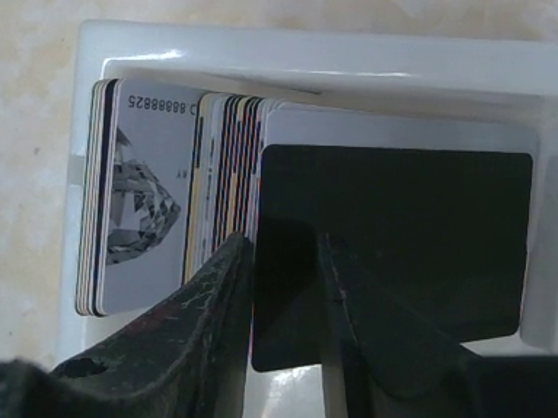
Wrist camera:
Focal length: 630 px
quick q: the spot at pixel (401, 322) farther from cam than the spot at pixel (131, 283)?
no
How far off is the spot at pixel (469, 321) from the spot at pixel (131, 283) in inches?
3.6 inches
What's the depth of the spot at pixel (494, 262) in this frame in inches?
6.8 inches
